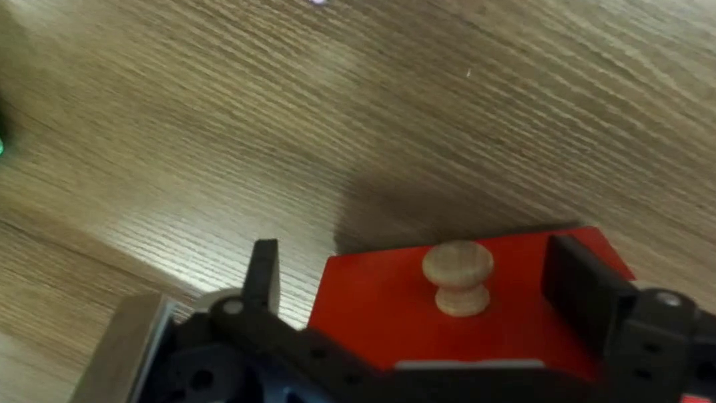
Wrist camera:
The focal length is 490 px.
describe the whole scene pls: A black gripper is over a wood-grain surface, with its two fingers on either side of a red object topped by a light wooden knob. Small bits of something green and something pale show at the left and top edges. Light reflects off the surface on the left.
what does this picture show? A wrist camera view of a black gripper around a red object with a round wooden knob, on a brown wood-grain surface.
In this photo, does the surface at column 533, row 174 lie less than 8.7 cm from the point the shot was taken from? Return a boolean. false
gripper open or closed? It's open, with the fingers well apart.
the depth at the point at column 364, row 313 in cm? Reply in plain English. Looks like 18.3 cm.
